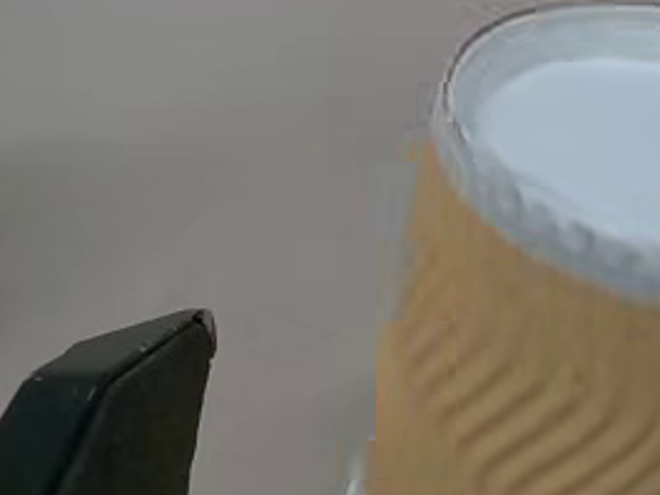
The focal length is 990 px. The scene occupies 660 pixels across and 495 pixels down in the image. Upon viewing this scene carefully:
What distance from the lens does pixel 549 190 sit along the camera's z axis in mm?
103

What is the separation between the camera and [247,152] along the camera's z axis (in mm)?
243

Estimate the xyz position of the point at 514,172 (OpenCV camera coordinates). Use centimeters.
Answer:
(2.0, -0.8, 10.5)

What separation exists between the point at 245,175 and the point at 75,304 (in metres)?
0.052

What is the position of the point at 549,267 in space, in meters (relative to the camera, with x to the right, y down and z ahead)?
(0.023, 0.002, 0.100)

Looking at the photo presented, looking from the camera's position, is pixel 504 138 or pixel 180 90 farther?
pixel 180 90

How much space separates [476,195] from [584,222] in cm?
1.3

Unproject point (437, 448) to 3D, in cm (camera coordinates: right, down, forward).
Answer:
(1.3, 2.5, 12.2)

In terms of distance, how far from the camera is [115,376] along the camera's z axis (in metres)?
0.081

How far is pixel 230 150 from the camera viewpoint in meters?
0.244

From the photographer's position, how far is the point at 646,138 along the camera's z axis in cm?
11.2

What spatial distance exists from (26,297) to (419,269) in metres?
0.115

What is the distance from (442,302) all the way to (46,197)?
0.139 m

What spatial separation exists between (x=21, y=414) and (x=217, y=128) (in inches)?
7.05

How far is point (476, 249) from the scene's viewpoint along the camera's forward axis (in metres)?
0.106

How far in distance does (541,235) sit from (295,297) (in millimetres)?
113

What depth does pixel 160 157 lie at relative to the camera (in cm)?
24.1

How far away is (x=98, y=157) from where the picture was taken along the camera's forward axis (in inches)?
9.48

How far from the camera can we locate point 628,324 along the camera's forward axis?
9.7 cm
